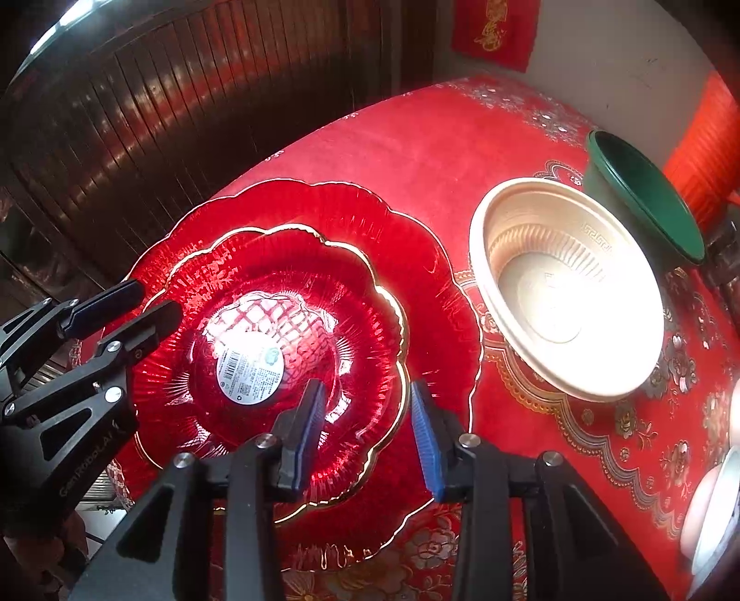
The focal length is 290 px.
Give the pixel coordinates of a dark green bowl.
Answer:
(648, 203)

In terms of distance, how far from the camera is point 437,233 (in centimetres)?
19.0

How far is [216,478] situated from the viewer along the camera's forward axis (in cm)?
6.2

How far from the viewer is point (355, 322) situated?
0.150 metres

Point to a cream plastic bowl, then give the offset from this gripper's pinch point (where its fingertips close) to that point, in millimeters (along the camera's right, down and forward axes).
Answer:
(569, 287), offset (144, -55, 38)

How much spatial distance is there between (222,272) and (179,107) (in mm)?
340

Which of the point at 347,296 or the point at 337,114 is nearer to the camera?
the point at 347,296

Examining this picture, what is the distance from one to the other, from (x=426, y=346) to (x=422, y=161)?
0.187 metres

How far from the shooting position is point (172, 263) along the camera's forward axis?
149mm

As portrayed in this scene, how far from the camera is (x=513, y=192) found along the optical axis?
0.149 metres

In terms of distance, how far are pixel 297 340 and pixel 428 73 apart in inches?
28.42

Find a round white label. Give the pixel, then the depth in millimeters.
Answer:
(249, 370), 148 millimeters

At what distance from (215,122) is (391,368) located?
45.6 centimetres

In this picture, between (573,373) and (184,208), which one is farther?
(184,208)

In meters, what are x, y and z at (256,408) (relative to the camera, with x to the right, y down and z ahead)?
(-0.059, 0.051, 0.139)

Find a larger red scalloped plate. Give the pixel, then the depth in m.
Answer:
(407, 222), 0.134 m

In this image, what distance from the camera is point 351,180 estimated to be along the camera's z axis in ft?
0.714

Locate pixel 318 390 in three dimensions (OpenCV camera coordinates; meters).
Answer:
(-0.019, 0.030, 0.106)

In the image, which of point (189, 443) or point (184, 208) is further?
point (184, 208)

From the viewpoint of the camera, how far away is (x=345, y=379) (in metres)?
0.143

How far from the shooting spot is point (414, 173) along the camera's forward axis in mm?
221
